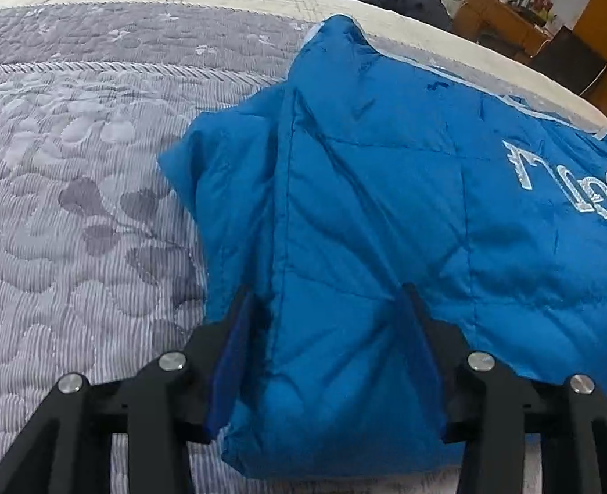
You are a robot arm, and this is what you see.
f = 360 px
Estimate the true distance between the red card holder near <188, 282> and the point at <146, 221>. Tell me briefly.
This photo doesn't show any red card holder.
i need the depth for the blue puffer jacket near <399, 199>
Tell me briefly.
Around 0.140 metres.
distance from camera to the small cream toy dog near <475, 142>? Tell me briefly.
This image doesn't seem to have a small cream toy dog in it.
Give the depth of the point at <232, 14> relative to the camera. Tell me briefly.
The camera is 0.320 metres from the point at <232, 14>.
